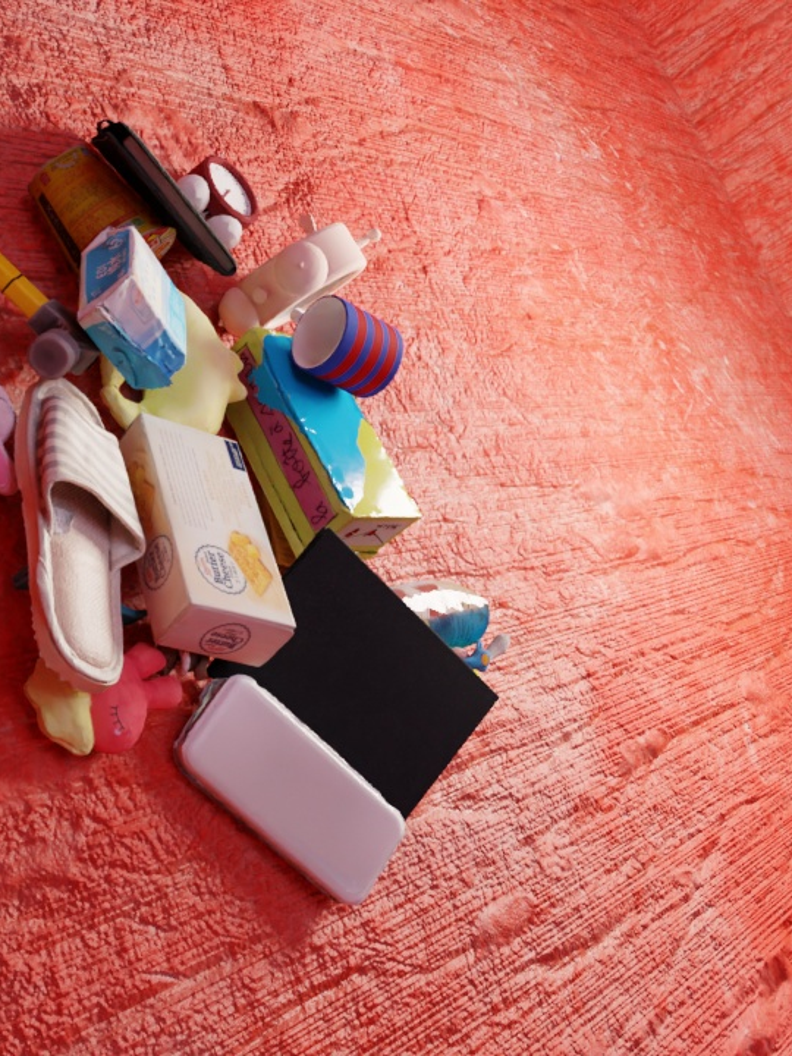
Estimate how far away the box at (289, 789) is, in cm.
108.4
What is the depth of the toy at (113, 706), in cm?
100.1
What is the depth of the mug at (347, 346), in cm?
127.5
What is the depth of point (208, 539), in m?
1.07
